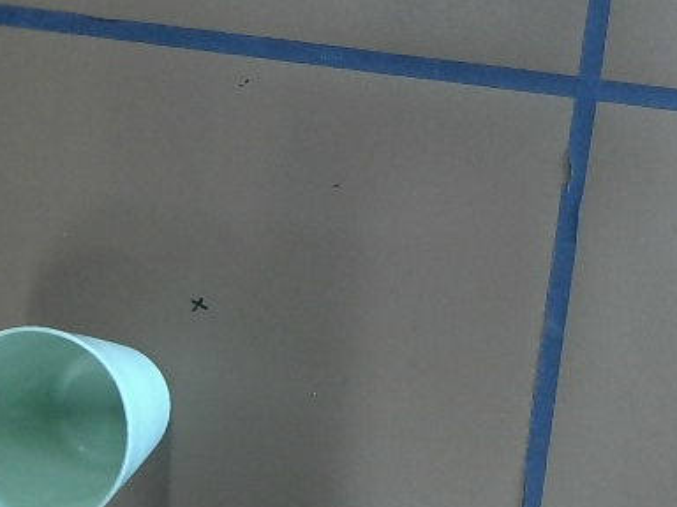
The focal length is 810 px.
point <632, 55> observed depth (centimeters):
37.6
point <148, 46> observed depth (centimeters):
39.7
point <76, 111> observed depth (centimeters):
39.8
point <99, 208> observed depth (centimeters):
39.4
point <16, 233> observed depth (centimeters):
39.7
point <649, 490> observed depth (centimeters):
36.3
